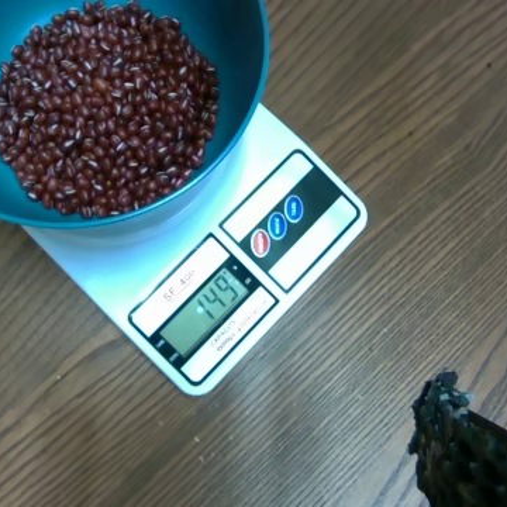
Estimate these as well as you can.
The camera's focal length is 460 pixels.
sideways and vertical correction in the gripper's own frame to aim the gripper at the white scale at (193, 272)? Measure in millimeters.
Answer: Left by 5 millimeters; down by 50 millimeters
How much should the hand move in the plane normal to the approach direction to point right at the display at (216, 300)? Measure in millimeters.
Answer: Right by 8 millimeters; down by 65 millimeters
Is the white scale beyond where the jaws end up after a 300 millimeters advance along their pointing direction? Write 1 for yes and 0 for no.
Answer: 0
